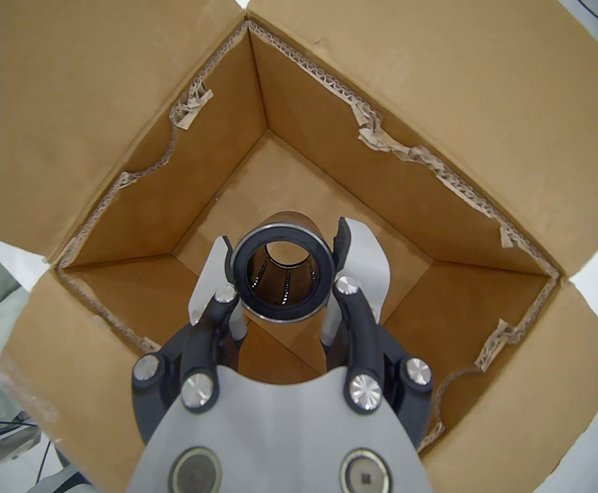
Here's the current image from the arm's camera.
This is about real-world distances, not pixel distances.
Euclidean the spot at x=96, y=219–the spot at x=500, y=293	12.6 inches
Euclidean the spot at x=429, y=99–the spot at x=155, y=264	11.5 inches
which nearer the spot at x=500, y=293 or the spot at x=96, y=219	the spot at x=96, y=219
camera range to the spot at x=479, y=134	5.2 inches
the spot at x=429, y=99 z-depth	5.3 inches
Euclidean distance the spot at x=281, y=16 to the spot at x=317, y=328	12.4 inches
